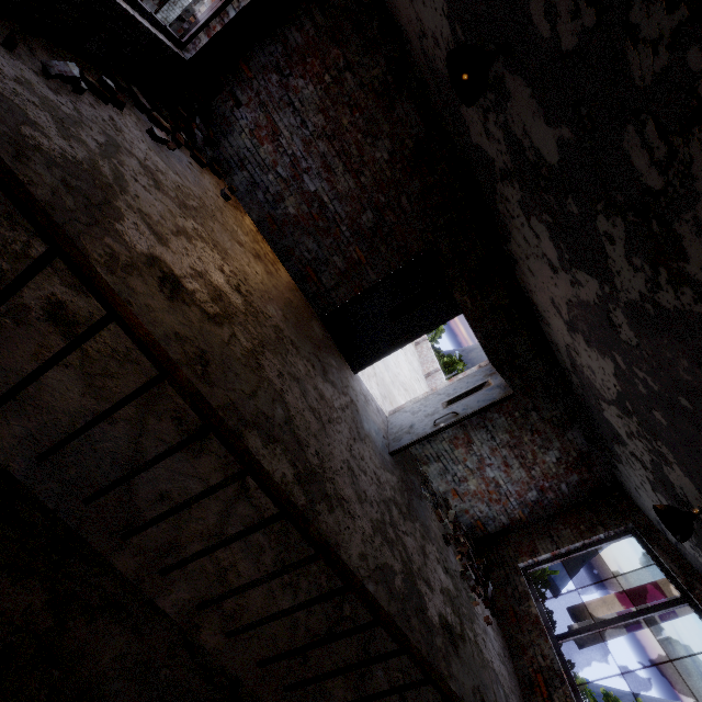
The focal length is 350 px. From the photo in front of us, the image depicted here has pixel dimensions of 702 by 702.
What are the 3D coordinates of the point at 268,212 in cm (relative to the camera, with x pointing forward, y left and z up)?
(573, 135, 227)

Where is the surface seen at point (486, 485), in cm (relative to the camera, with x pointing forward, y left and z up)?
(728, -281, -279)

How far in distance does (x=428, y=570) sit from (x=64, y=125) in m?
6.08

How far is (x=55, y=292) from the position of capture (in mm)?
1987

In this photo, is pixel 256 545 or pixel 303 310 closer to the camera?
pixel 256 545

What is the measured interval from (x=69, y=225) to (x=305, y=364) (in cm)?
282

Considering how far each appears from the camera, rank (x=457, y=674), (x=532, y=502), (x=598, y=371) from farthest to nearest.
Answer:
(x=532, y=502) → (x=598, y=371) → (x=457, y=674)

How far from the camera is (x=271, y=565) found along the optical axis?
2.34 meters

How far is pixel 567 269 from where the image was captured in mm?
3840

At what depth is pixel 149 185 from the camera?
3.50 m

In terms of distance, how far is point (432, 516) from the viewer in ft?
20.1

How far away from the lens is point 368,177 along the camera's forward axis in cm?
545

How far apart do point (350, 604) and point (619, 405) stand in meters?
4.21

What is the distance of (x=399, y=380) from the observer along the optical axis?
1023cm

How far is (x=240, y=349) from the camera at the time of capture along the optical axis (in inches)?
134

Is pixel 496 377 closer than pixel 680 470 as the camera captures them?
No

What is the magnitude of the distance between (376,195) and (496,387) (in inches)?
141

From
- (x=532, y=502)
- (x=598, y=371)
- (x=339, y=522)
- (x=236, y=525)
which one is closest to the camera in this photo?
(x=236, y=525)

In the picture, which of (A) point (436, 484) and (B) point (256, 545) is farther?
(A) point (436, 484)

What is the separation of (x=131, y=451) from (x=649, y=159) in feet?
10.9

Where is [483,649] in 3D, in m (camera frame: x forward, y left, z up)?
(4.94, -1.86, -4.20)

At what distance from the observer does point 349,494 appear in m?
3.84

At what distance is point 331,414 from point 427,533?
8.51 ft
